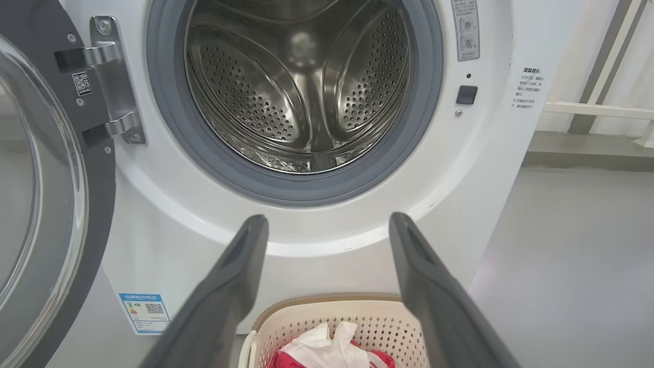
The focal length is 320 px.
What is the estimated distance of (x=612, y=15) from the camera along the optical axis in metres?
1.136

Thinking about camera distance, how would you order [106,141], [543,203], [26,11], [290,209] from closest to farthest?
[26,11]
[106,141]
[290,209]
[543,203]

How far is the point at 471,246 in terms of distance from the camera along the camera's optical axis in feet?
1.543

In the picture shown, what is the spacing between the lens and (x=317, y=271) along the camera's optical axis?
48.4cm

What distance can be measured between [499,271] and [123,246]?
0.789m

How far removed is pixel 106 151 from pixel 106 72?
81 millimetres

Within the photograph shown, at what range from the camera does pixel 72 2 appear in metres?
0.284

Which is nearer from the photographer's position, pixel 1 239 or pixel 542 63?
pixel 1 239

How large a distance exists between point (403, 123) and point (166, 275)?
41.2cm

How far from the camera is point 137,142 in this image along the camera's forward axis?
373 millimetres

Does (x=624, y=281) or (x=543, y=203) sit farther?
(x=543, y=203)

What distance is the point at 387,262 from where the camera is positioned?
47.9cm

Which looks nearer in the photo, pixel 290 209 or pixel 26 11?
pixel 26 11

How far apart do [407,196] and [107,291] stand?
0.647 m

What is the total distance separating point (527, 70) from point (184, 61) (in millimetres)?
381

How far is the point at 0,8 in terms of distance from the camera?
0.667 ft

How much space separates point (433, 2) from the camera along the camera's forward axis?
312 millimetres

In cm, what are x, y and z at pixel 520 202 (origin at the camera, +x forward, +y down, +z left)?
(103.9, 6.4, -64.9)

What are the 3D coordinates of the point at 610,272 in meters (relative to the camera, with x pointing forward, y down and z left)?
(0.769, 0.225, -0.717)

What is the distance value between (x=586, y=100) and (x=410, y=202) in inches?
55.53

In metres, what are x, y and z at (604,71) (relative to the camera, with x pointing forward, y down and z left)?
(1.239, -0.468, -1.159)

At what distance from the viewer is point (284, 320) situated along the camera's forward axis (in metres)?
0.493

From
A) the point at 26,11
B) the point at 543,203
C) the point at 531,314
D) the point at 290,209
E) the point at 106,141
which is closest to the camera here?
the point at 26,11
